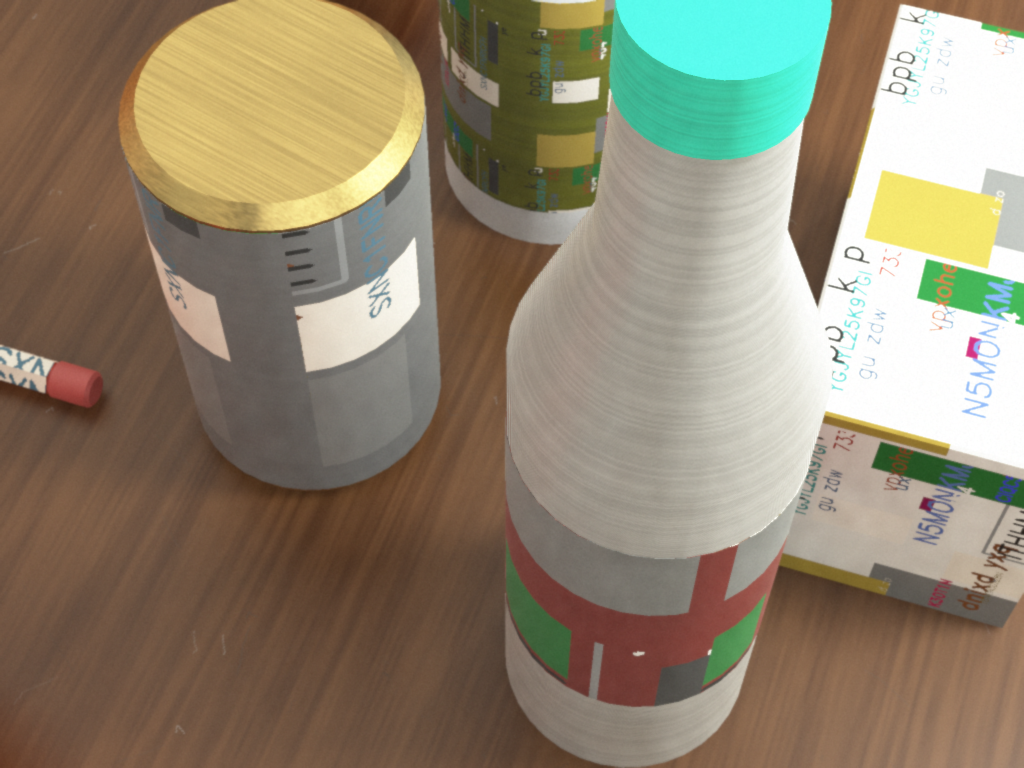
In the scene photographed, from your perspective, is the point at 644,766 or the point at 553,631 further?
the point at 644,766

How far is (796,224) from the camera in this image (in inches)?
20.16

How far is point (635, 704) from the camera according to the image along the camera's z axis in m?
0.391

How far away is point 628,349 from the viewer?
0.955ft

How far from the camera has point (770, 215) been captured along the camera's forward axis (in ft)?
0.885

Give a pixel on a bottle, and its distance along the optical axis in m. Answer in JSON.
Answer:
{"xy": [666, 388], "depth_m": 0.293}

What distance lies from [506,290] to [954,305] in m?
0.141

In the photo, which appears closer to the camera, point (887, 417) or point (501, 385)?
point (887, 417)

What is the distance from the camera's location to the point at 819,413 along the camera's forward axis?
1.038 ft

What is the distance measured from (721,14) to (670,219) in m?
0.035

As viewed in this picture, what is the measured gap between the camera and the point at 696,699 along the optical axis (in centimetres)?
39.7

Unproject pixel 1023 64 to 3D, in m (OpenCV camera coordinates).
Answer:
(0.128, -0.080, 0.442)

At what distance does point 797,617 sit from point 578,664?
8.8 cm

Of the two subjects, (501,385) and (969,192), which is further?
(501,385)

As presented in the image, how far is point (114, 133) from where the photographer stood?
529 mm

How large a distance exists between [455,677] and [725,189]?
21.1cm

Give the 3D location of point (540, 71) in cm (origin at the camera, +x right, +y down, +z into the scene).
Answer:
(0.7, -7.9, 44.6)

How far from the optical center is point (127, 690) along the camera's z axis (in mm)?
436
